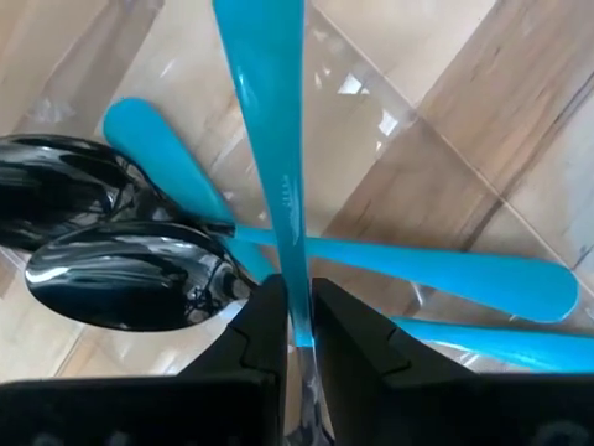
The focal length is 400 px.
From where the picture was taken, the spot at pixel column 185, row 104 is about 13.1 centimetres away.
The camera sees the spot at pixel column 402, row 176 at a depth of 13.3 centimetres.
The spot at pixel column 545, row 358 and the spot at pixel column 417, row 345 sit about 9.5 centimetres from each other.
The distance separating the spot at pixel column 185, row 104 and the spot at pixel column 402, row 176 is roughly 7.6 centimetres.
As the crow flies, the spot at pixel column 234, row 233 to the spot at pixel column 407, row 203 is 5.8 centimetres.
